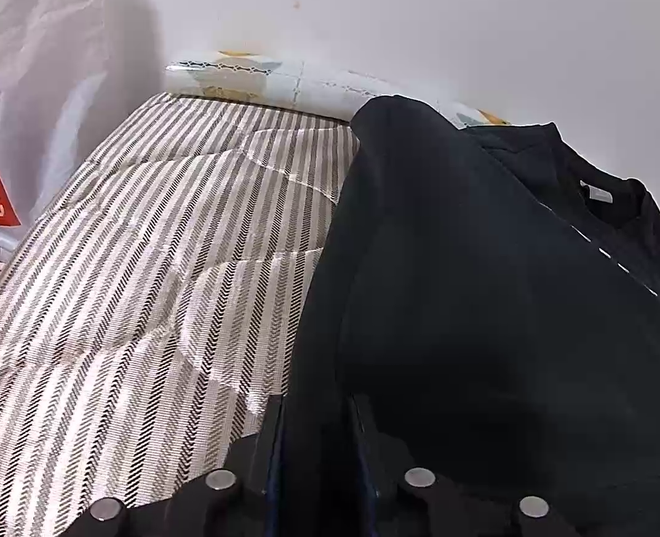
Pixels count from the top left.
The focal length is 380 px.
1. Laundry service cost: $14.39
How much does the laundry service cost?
The laundry service costs $14.39.
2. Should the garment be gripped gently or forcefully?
Gently
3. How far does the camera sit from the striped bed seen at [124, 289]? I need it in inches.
6.0 inches
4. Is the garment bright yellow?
No, it's black.
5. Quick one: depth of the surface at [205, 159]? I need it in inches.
9.4 inches
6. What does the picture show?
A black garment lies on a striped quilted surface against a pale wall, with dark gripper parts at the bottom edge.
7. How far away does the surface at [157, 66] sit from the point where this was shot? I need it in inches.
12.5 inches
